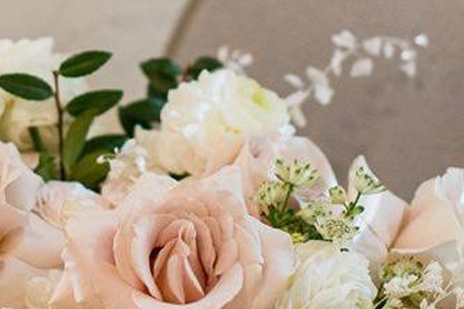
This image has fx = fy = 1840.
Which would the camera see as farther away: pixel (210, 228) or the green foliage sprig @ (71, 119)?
the green foliage sprig @ (71, 119)
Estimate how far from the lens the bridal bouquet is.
690 mm
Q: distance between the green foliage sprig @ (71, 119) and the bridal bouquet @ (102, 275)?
181 mm
